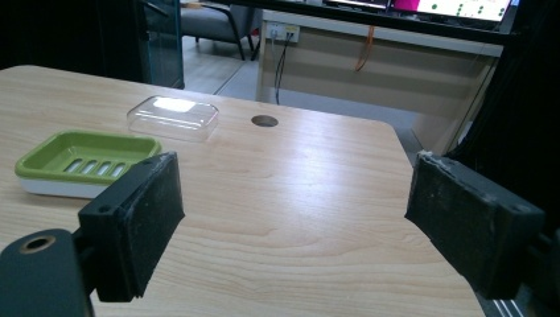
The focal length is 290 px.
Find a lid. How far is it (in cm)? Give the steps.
Pixel: (181, 119)
Edges: (130, 110), (215, 125)
Span in the image = √((215 - 130)² + (125 - 110)²) = 86 px
Physical span ≈ 13.0 cm
Distance = focal length × physical span / span in the image = 290 × 13.0 / 86 = 43.8 cm
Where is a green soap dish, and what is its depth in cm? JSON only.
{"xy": [77, 163], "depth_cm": 34.5}
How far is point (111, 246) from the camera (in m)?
0.064
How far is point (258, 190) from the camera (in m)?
0.354
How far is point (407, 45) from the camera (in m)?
1.355
